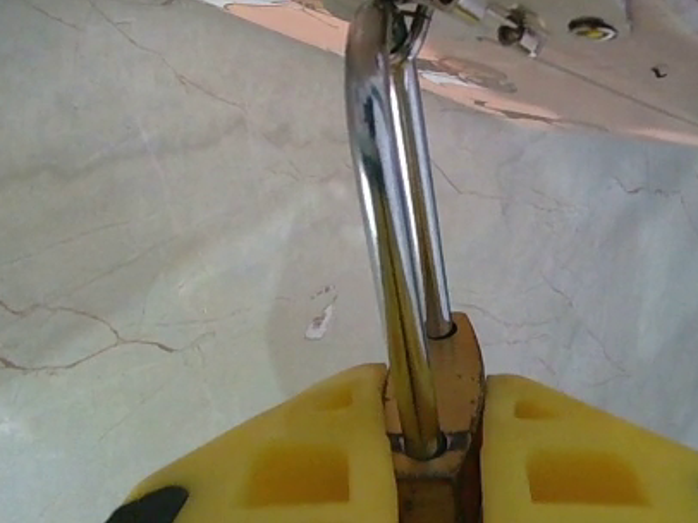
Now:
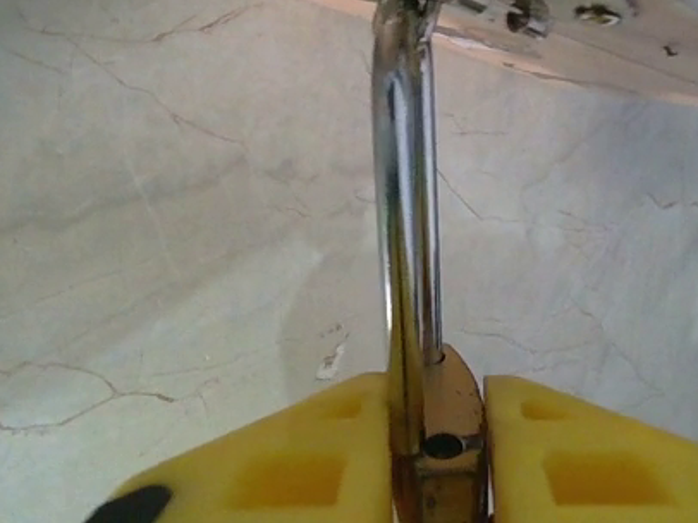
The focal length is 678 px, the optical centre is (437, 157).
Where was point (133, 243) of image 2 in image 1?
[139, 196]
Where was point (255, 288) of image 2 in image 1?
[250, 246]
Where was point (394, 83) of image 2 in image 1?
moved
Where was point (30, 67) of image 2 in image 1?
[50, 23]
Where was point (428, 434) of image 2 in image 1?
moved
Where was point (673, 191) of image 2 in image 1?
[638, 178]
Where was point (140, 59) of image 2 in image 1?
[150, 21]
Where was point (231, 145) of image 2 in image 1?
[231, 107]
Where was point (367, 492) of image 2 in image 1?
on the gripper
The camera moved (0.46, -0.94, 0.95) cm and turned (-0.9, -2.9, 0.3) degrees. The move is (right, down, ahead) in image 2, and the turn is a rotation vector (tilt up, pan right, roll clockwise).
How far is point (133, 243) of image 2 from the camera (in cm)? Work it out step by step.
Same point in image 1: (139, 196)
Lens distortion: small
With the camera's turn undone = (139, 196) rotated by (0.9, 2.9, -0.3) degrees = (179, 186)
Shift in y = 186 − 243 = -57 px
Pixels from centre = 186 − 157 = 29 px
Depth = (focal length × move down − pixels from centre × move ahead) ÷ shift = (678 × (-0.94) − 29 × 0.95) ÷ (-57) = (-637.32 − 27.55) ÷ (-57) = -664.87 ÷ (-57) = 11.7 cm
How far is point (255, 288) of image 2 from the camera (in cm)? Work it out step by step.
Same point in image 1: (250, 246)
Lens distortion: small
With the camera's turn undone = (250, 246) rotated by (0.9, 2.9, -0.3) degrees = (287, 235)
Shift in y = 235 − 288 = -53 px
Pixels from centre = 235 − 157 = 78 px
Depth = (focal length × move down − pixels from centre × move ahead) ÷ shift = (678 × (-0.94) − 78 × 0.95) ÷ (-53) = (-637.32 − 74.1) ÷ (-53) = -711.42 ÷ (-53) = 13.4 cm
